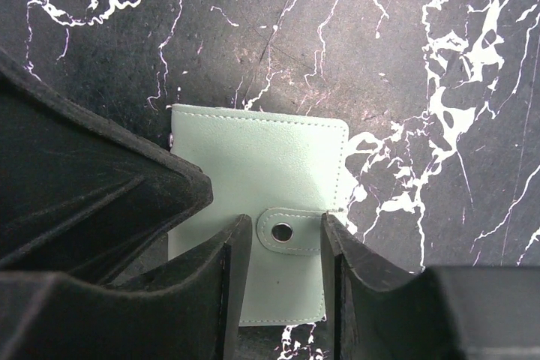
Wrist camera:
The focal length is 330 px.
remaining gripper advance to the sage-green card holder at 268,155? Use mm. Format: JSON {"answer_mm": 18}
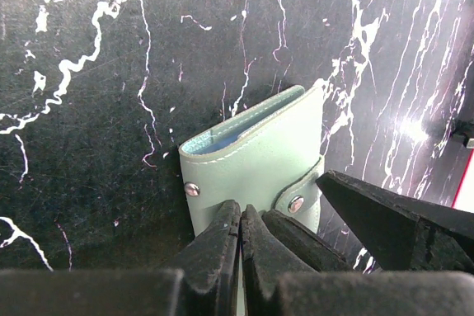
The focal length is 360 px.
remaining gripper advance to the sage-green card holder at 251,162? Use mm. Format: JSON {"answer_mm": 14}
